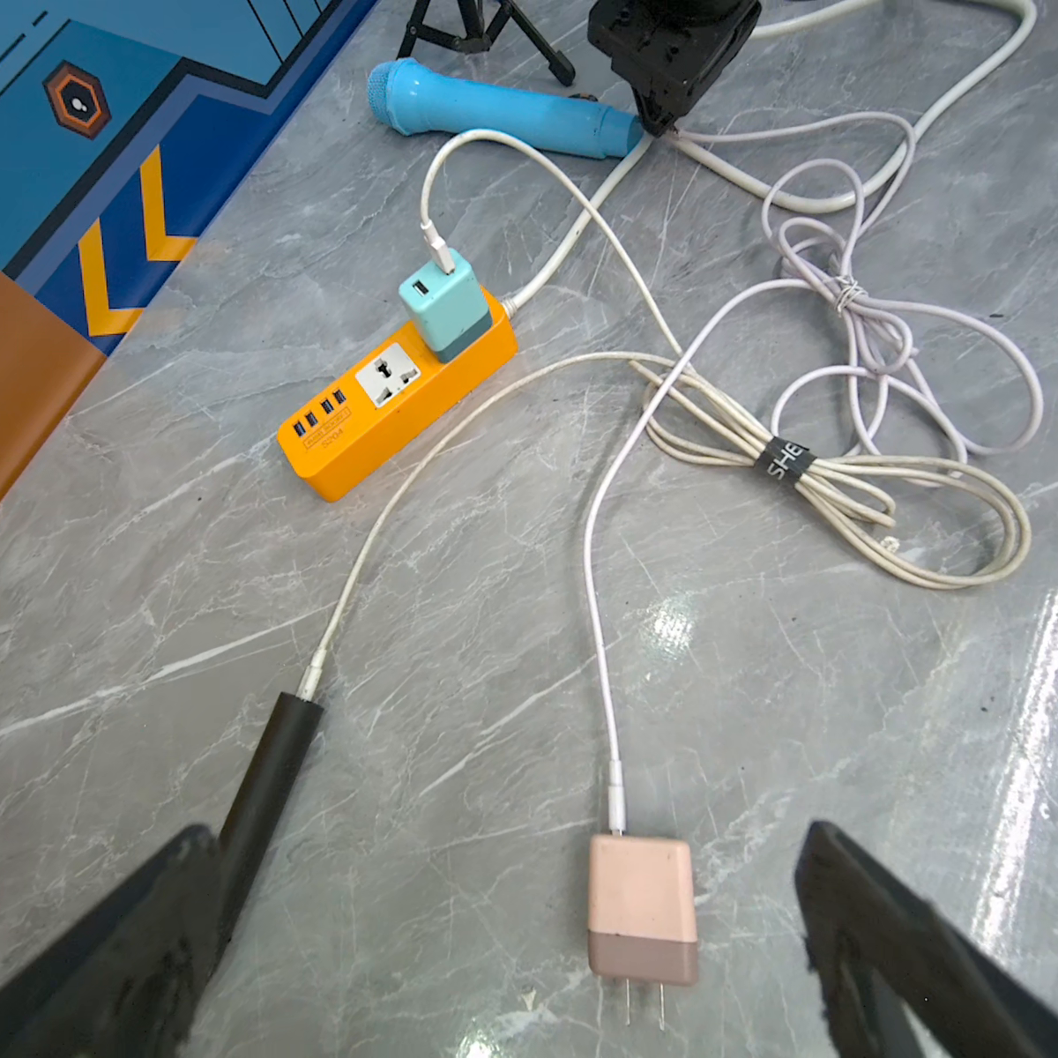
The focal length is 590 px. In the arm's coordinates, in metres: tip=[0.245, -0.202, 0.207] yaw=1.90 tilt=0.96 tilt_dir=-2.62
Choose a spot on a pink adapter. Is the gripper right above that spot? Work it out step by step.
Pink adapter: pixel (639, 905)
Spot straight below the gripper: (623, 844)
Gap right in the image ≈ 0.005 m
Gap up in the image ≈ -0.020 m
Image right, in the arm's axes = (cos(yaw), sin(yaw)) = (cos(1.90), sin(1.90)) = (-0.323, 0.946)
Image up, in the arm's axes = (-sin(yaw), cos(yaw)) = (-0.946, -0.323)
Move = gap right × image right + gap up × image up = 0.005 × (-0.323, 0.946) + (-0.020) × (-0.946, -0.323) = (0.017, 0.011) m
Target = tip + move = (0.245, -0.202) + (0.017, 0.011) = (0.262, -0.191) m
Distance to move = √(0.017² + 0.011²) = 0.02025 m
Lined up (within 0.02 m)? 0.02025 ≥ 0.02, so no
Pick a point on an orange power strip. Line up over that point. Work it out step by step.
Orange power strip: pixel (398, 402)
Spot straight below the gripper: (623, 844)
Gap right in the image ≈ -0.114 m
Gap up in the image ≈ 0.223 m
Image right, in the arm's axes = (cos(yaw), sin(yaw)) = (cos(1.90), sin(1.90)) = (-0.323, 0.946)
Image up, in the arm's axes = (-sin(yaw), cos(yaw)) = (-0.946, -0.323)
Move = gap right × image right + gap up × image up = -0.114 × (-0.323, 0.946) + 0.223 × (-0.946, -0.323) = (-0.174, -0.180) m
Target = tip + move = (0.245, -0.202) + (-0.174, -0.180) = (0.071, -0.382) m
Distance to move = √((-0.174)² + (-0.180)²) = 0.250 m
Lined up before moving (within 0.02 m)? 0.250 ≥ 0.02, so no
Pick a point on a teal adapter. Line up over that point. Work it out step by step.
Teal adapter: pixel (445, 307)
Spot straight below the gripper: (623, 844)
Gap right in the image ≈ -0.071 m
Gap up in the image ≈ 0.247 m
Image right, in the arm's axes = (cos(yaw), sin(yaw)) = (cos(1.90), sin(1.90)) = (-0.323, 0.946)
Image up, in the arm's axes = (-sin(yaw), cos(yaw)) = (-0.946, -0.323)
Move = gap right × image right + gap up × image up = -0.071 × (-0.323, 0.946) + 0.247 × (-0.946, -0.323) = (-0.211, -0.147) m
Target = tip + move = (0.245, -0.202) + (-0.211, -0.147) = (0.034, -0.349) m
Distance to move = √((-0.211)² + (-0.147)²) = 0.257 m
Lined up before moving (within 0.02 m)? 0.257 ≥ 0.02, so no
